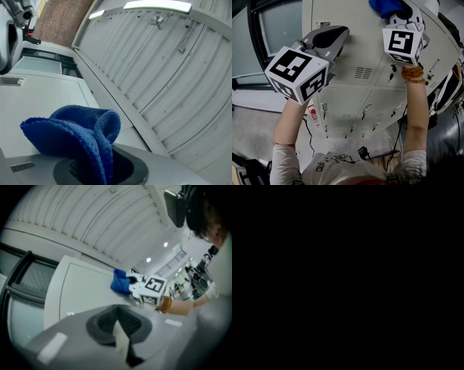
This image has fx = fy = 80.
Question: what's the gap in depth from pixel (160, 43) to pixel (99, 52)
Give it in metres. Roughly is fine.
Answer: 1.1

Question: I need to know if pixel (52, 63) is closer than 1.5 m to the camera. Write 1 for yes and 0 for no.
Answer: 0

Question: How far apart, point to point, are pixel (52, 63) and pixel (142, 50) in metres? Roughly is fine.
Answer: 2.6

